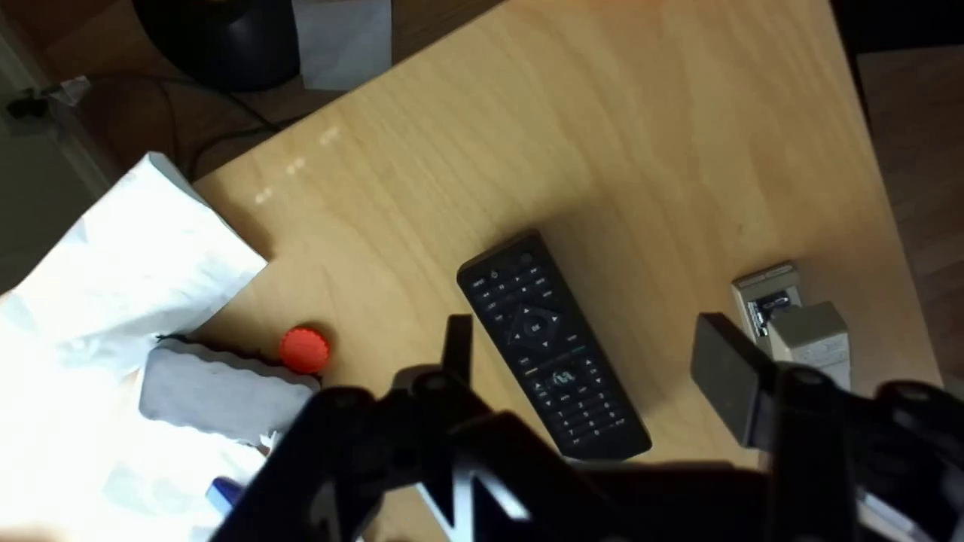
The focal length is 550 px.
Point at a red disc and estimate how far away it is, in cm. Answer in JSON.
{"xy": [304, 350], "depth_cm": 35.5}
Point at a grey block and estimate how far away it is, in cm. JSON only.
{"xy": [222, 391], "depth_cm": 34.9}
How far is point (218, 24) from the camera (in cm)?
93.1
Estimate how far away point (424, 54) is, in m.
0.30
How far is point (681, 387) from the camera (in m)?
0.36
